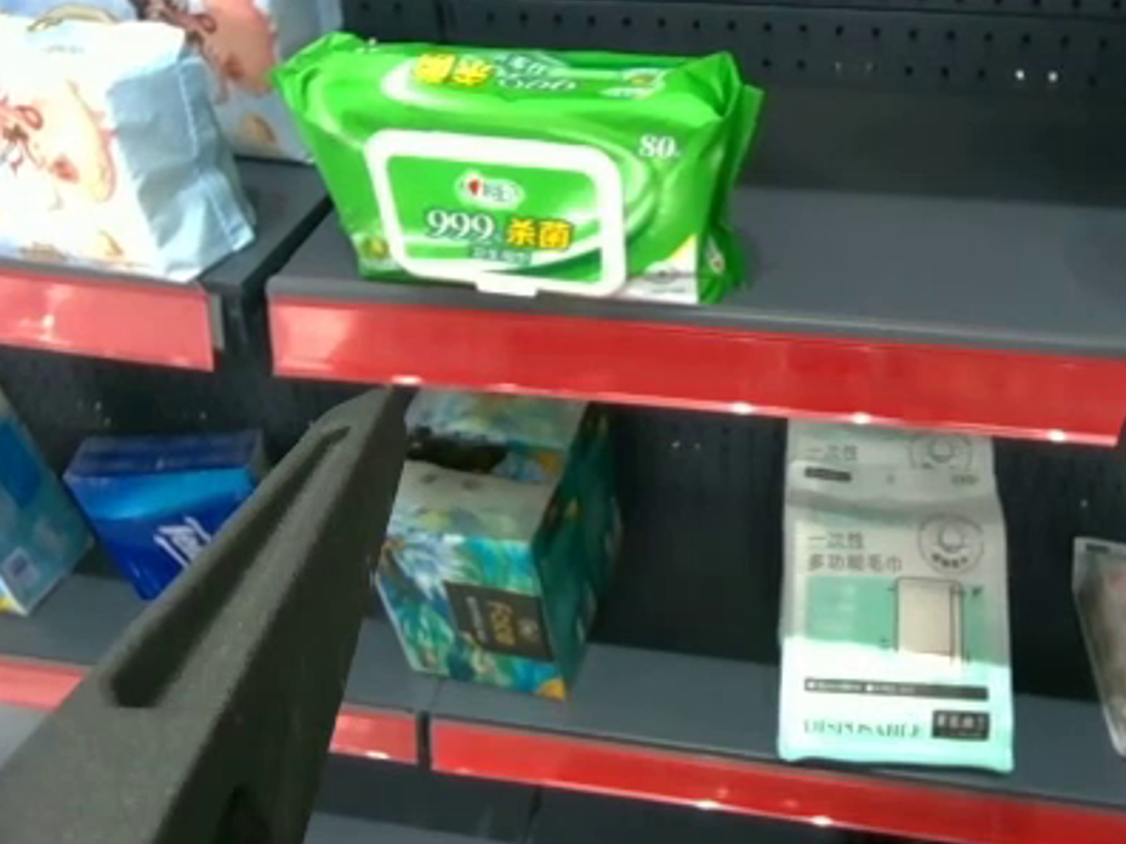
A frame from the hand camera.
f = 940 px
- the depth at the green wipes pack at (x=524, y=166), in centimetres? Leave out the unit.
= 39.3
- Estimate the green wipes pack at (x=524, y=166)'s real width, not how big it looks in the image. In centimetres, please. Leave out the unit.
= 10.3
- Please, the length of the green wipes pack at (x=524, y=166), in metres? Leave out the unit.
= 0.181
